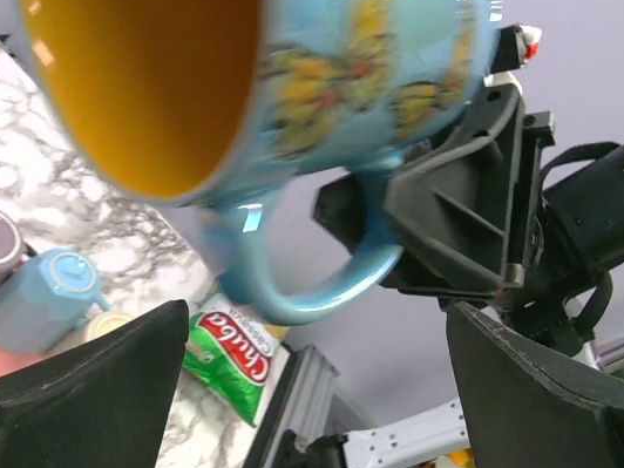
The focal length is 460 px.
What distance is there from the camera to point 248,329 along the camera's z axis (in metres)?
0.677

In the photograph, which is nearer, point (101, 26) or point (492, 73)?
point (101, 26)

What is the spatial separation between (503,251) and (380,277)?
72 mm

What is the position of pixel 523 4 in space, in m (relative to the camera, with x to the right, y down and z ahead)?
(0.278, -0.302, 0.596)

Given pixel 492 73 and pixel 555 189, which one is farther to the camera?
pixel 555 189

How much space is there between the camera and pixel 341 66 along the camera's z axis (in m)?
0.085

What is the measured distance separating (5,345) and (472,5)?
54.9 cm

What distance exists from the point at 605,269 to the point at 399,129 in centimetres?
22.7

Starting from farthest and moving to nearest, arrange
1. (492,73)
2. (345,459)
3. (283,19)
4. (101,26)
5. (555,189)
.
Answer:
(345,459) > (555,189) > (492,73) > (101,26) > (283,19)

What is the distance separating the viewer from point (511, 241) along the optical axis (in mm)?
199

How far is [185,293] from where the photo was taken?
0.744 metres

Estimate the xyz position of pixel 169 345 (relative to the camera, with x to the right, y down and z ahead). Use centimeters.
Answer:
(-4.1, 3.2, 13.3)

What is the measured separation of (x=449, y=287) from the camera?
199 millimetres

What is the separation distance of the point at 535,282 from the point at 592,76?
0.480 meters

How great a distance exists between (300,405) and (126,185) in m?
0.768

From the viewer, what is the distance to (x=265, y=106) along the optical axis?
0.078m

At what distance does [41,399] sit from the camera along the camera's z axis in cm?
7.6

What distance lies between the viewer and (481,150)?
7.56 inches

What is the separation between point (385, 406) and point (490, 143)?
0.855 m

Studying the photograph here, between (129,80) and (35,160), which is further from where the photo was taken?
(35,160)

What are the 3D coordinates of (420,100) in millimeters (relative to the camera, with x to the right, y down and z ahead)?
(27, -33, 113)

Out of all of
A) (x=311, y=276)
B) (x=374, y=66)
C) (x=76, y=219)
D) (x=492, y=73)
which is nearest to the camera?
(x=374, y=66)

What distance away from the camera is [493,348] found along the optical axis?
4.01 inches
